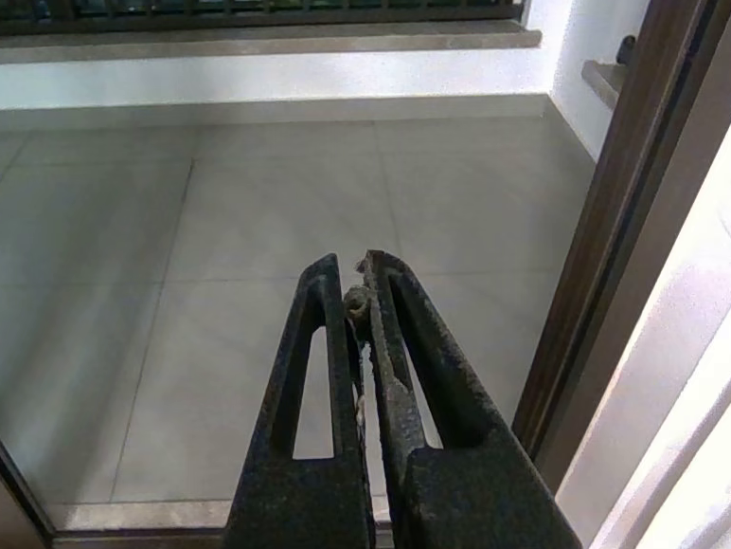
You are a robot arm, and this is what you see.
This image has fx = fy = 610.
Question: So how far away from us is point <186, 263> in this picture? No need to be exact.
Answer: ~1.38 meters

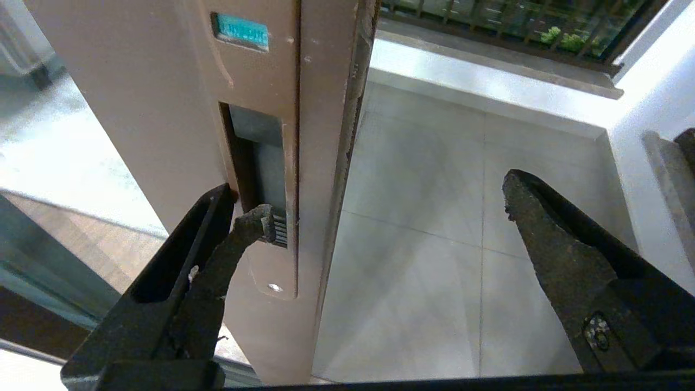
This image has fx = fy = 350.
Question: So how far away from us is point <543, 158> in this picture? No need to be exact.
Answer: ~1.48 meters

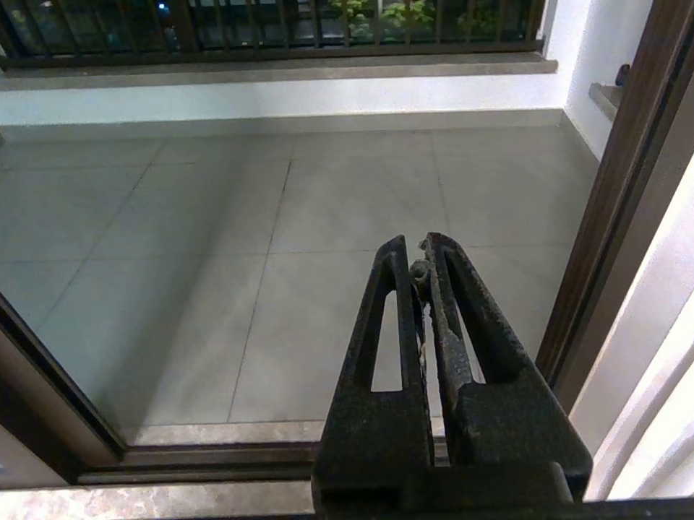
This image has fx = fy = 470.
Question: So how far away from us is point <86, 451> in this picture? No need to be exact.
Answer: ~0.95 meters

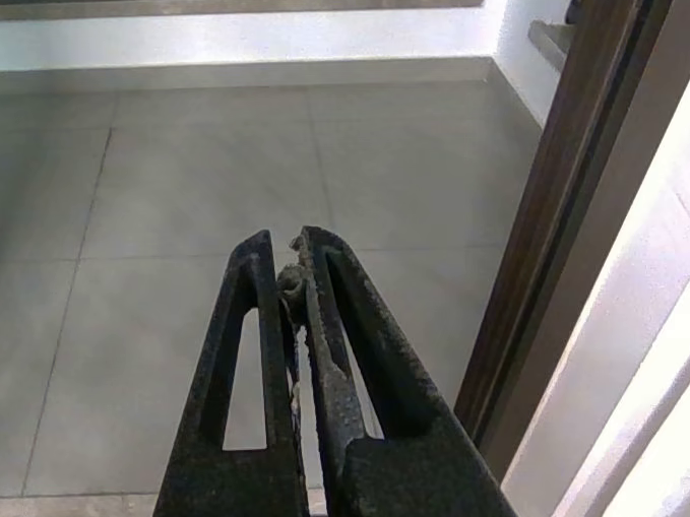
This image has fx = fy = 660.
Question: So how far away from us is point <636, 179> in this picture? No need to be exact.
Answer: ~0.54 meters

